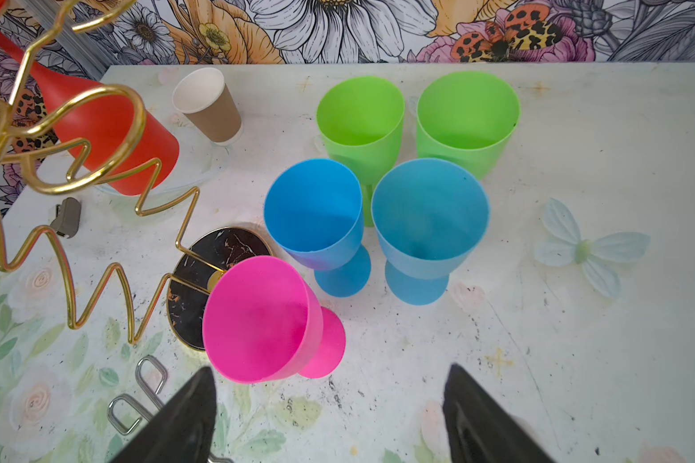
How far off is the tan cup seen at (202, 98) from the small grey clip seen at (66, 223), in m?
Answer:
Roughly 0.301 m.
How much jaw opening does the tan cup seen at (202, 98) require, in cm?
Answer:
Roughly 7.3 cm.
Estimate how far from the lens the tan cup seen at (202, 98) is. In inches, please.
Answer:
Roughly 19.0 in.
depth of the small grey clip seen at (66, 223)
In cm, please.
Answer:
50.0 cm or so.
